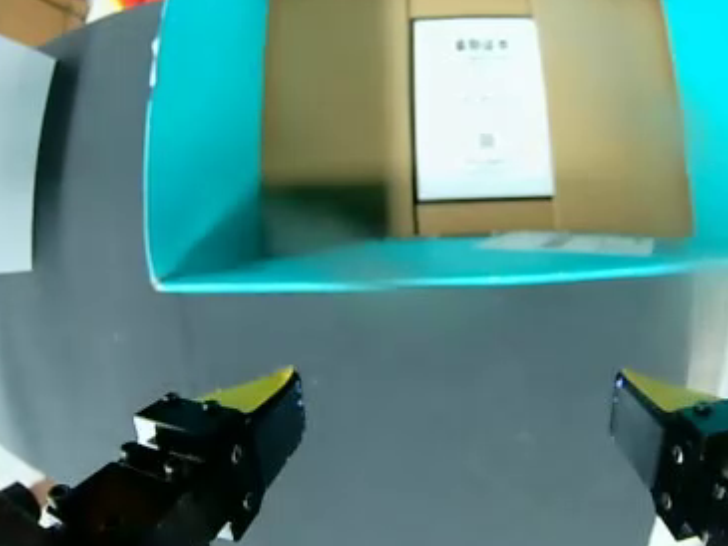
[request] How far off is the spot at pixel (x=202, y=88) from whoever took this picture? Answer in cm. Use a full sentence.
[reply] The estimated depth of the spot at pixel (x=202, y=88) from the camera is 26.6cm.
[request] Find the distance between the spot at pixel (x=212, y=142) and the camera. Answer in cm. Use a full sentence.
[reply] In camera coordinates, the spot at pixel (x=212, y=142) has a depth of 28.6cm.
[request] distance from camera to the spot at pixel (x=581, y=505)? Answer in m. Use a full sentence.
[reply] Along the camera's viewing axis, the spot at pixel (x=581, y=505) is 0.340m out.
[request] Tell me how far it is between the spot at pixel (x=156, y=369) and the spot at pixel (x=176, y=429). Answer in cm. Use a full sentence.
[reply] As the crow flies, the spot at pixel (x=156, y=369) to the spot at pixel (x=176, y=429) is 40.4cm.
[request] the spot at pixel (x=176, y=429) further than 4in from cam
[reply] no
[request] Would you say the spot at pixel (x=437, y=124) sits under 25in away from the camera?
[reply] yes
